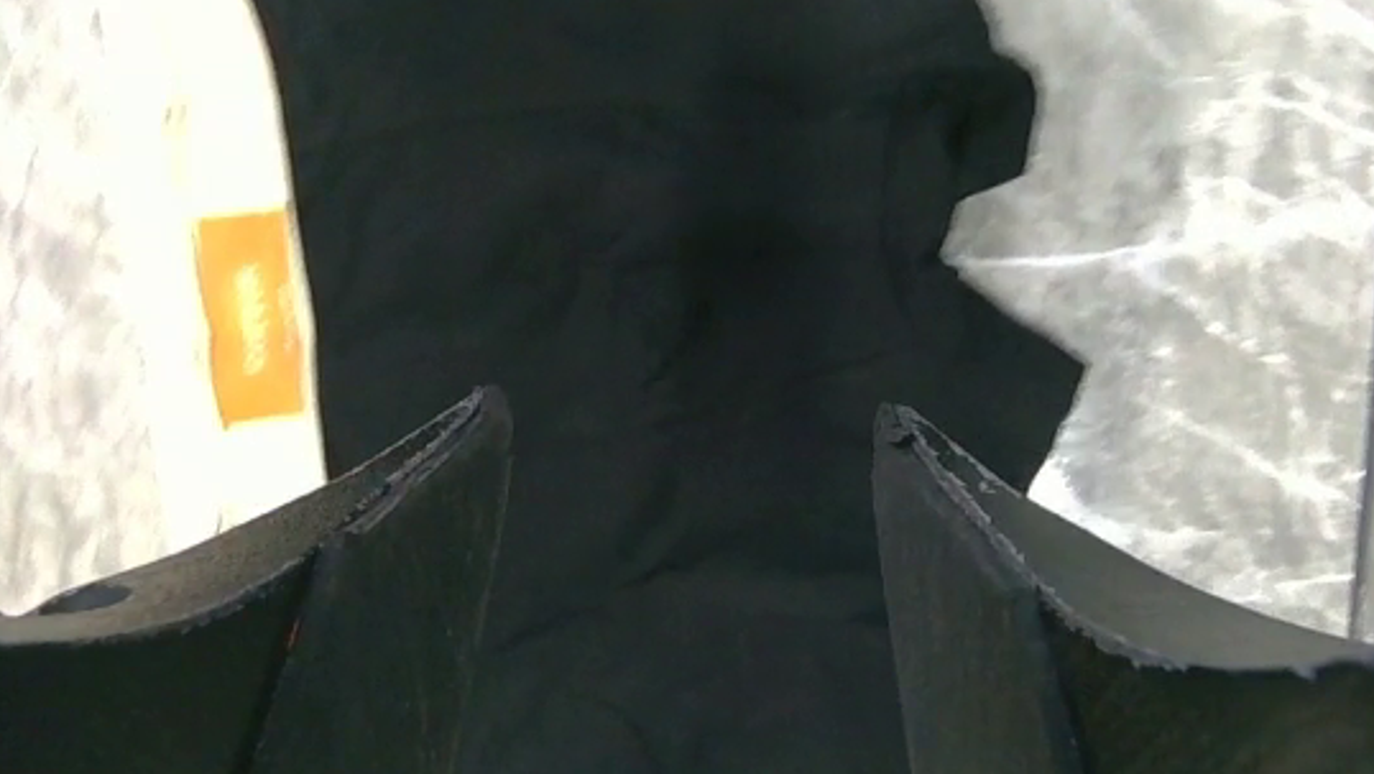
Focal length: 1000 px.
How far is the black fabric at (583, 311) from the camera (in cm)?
25.8
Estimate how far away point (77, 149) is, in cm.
27.3
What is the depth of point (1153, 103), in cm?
25.3
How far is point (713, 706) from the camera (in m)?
0.246
